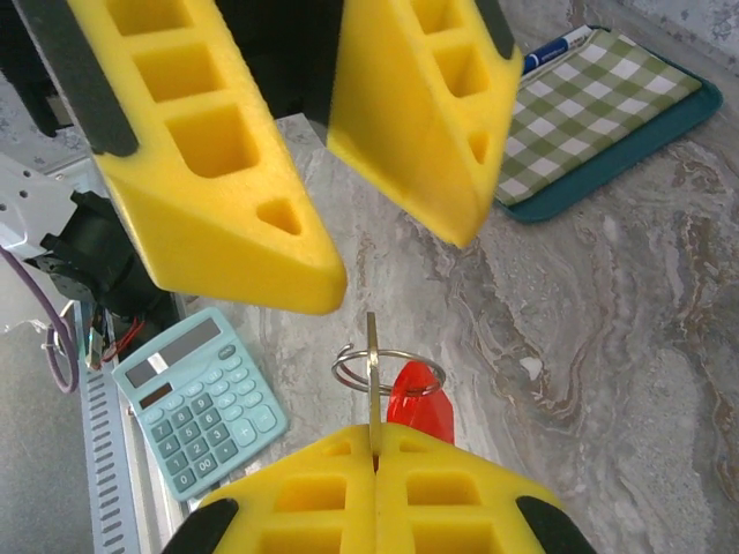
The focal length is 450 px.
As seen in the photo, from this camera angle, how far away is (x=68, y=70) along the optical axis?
6.1cm

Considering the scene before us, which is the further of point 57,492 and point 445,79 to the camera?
point 57,492

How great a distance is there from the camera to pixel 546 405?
15.51 inches

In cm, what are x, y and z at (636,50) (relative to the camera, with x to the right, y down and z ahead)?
(34.3, -29.3, 57.5)

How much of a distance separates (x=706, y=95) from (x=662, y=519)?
1.564ft

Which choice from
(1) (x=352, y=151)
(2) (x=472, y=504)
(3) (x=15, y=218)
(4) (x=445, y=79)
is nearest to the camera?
(2) (x=472, y=504)

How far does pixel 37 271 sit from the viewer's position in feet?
1.866

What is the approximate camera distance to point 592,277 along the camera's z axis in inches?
17.63

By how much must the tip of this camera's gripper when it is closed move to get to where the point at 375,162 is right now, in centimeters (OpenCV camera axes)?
(0.0, -6.4, 1.7)

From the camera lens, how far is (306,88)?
0.427ft

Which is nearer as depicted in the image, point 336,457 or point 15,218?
point 336,457

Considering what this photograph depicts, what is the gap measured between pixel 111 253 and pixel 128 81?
0.408 metres

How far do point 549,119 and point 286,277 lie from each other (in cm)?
57.0

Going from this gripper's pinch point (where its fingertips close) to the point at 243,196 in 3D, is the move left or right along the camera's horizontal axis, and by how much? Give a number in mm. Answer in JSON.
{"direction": "left", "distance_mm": 20}

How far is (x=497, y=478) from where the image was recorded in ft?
0.219

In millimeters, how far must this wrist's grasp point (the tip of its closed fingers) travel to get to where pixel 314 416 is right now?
346

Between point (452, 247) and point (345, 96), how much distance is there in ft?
1.285

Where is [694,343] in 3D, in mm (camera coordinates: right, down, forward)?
(291, 59, 401)

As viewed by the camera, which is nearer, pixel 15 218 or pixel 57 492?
pixel 15 218

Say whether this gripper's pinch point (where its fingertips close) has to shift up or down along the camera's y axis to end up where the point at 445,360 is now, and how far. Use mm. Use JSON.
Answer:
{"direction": "down", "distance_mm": 44}

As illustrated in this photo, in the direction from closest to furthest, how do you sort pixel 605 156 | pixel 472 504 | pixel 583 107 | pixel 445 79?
pixel 472 504, pixel 445 79, pixel 605 156, pixel 583 107

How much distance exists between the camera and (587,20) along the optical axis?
655mm

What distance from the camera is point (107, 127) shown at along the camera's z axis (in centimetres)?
6.1

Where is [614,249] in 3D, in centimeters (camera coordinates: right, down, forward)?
(25.0, -2.8, 45.9)

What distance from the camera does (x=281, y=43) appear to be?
121 mm

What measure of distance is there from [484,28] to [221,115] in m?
0.056

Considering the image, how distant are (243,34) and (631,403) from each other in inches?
16.12
